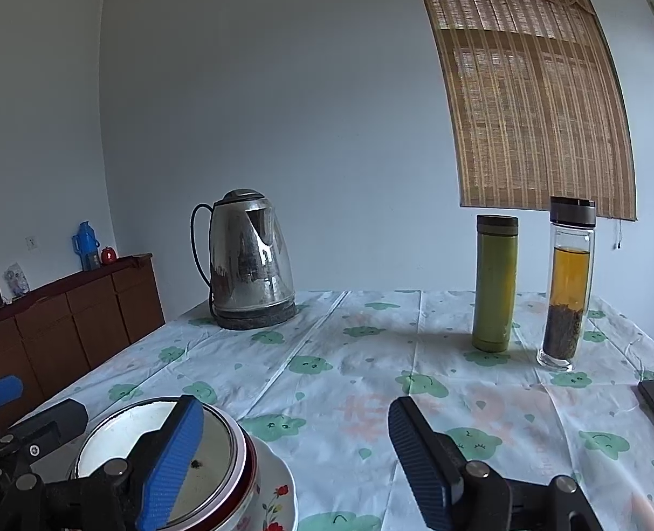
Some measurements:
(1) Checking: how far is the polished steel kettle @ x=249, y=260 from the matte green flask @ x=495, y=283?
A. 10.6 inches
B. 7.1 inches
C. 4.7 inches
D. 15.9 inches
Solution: D. 15.9 inches
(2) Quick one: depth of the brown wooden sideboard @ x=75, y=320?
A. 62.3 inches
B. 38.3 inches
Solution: A. 62.3 inches
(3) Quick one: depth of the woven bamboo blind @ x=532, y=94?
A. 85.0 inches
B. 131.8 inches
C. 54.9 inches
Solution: C. 54.9 inches
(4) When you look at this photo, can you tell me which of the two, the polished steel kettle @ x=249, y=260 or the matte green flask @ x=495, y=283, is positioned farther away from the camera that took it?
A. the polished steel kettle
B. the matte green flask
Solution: A. the polished steel kettle
